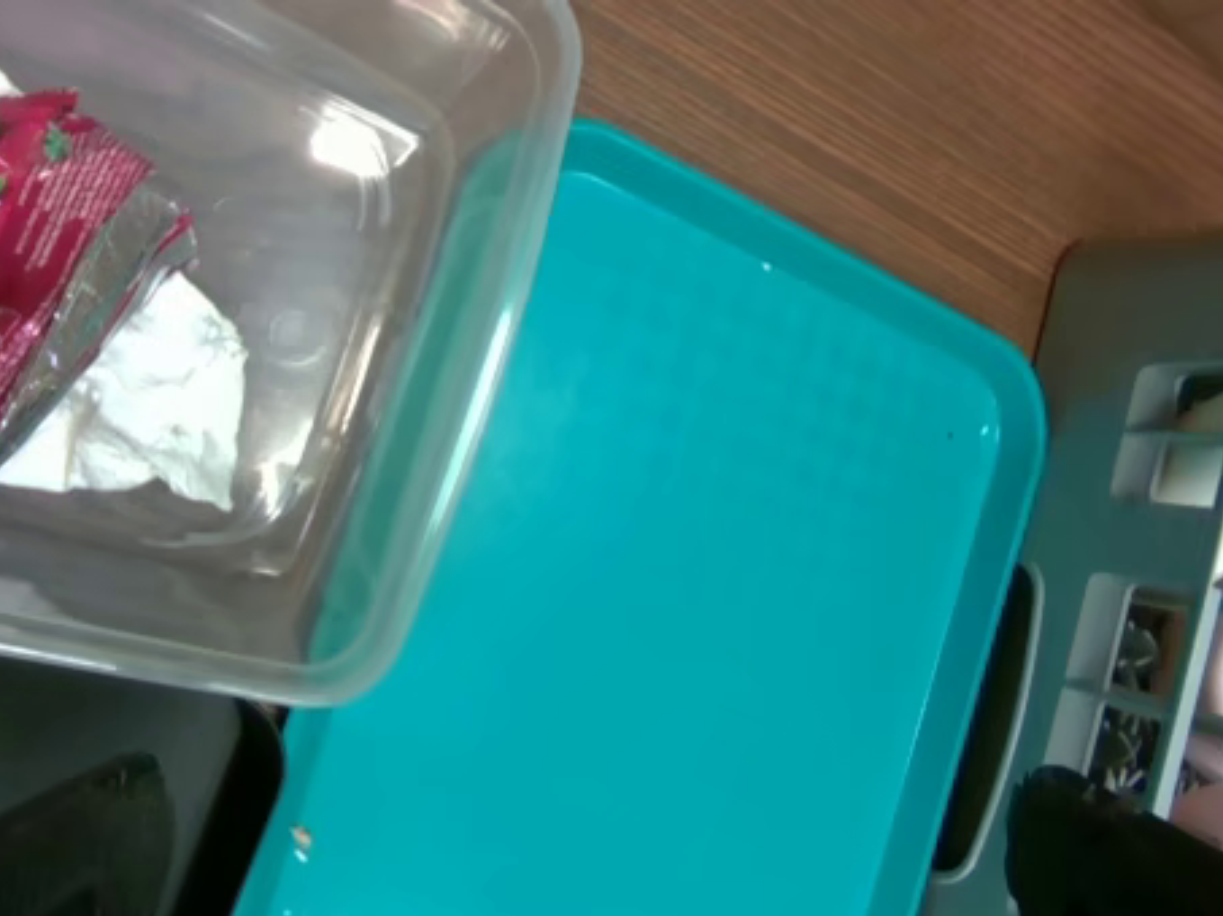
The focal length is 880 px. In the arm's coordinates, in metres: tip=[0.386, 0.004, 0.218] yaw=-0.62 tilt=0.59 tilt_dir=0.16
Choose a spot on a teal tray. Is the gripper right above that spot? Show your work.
Teal tray: at (630, 782)
Spot straight below the gripper: (364, 600)
Offset right in the picture: about 0.123 m
Offset up in the picture: about -0.100 m
Picture right, in the arm's axes = (cos(yaw), sin(yaw)) = (cos(-0.62), sin(-0.62)) = (0.814, -0.581)
Picture up, in the arm's axes = (-sin(yaw), cos(yaw)) = (0.581, 0.814)
Move = offset right * picture right + offset up * picture up = 0.123 * (0.814, -0.581) + (-0.100) * (0.581, 0.814) = (0.042, -0.153) m
Target = tip + move = (0.386, 0.004) + (0.042, -0.153) = (0.428, -0.149) m
Length of the move = sqrt(0.042^2 + (-0.153)^2) = 0.159 m
Lined up (within 0.02 m)? 0.159 >= 0.02, so no
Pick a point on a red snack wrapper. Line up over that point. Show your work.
Red snack wrapper: at (41, 244)
Spot straight below the gripper: (364, 600)
Offset right in the picture: about -0.070 m
Offset up in the picture: about 0.086 m
Picture right, in the arm's axes = (cos(yaw), sin(yaw)) = (cos(-0.62), sin(-0.62)) = (0.814, -0.581)
Picture up, in the arm's axes = (-sin(yaw), cos(yaw)) = (0.581, 0.814)
Move = offset right * picture right + offset up * picture up = -0.070 * (0.814, -0.581) + 0.086 * (0.581, 0.814) = (-0.007, 0.111) m
Target = tip + move = (0.386, 0.004) + (-0.007, 0.111) = (0.379, 0.115) m
Length of the move = sqrt((-0.007)^2 + 0.111^2) = 0.111 m
Lined up to begin with (within 0.02 m)? 0.111 >= 0.02, so no
